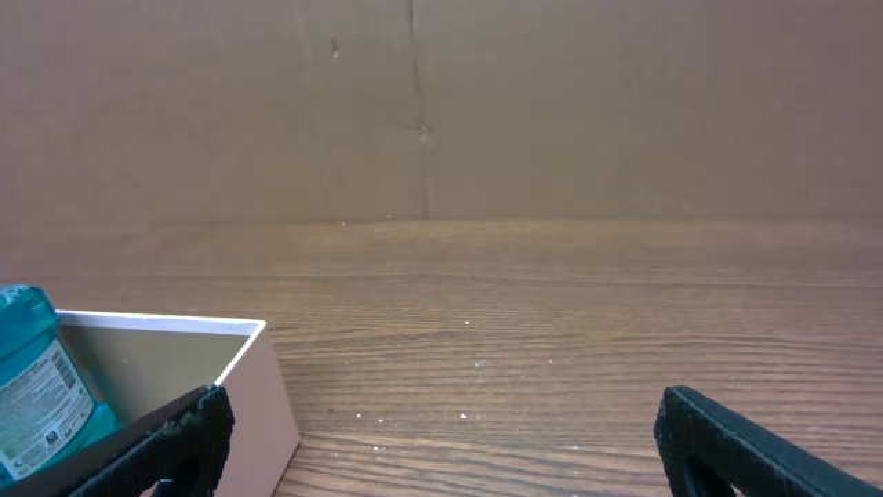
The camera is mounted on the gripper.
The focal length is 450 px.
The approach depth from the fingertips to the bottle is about 0.121 meters.
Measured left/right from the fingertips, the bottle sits 0.226 meters left.
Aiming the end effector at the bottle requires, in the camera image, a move down.
